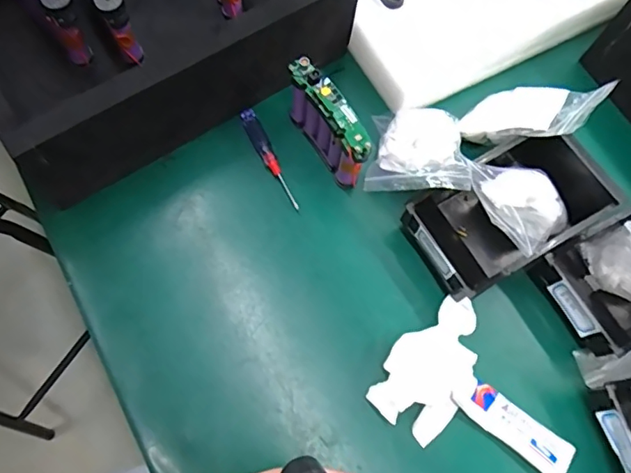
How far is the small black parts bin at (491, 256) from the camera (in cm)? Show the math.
Opposite edges: (422, 259), (591, 158)
Actual span parallel to the image plane ≈ 19.0 cm
Span in the image = √((591 − 422)² + (259 − 158)²) = 197 px
Focal length ≈ 520 px
Depth = focal length × actual span / span in the image = 520 × 19.0 / 197 = 50.2 cm
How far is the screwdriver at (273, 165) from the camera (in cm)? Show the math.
Opposite edges: (243, 110), (297, 210)
Actual span parallel to the image plane ≈ 11.9 cm
Span in the image = √((297 − 243)² + (210 − 110)²) = 114 px
Depth = focal length × actual span / span in the image = 520 × 11.9 / 114 = 54.3 cm
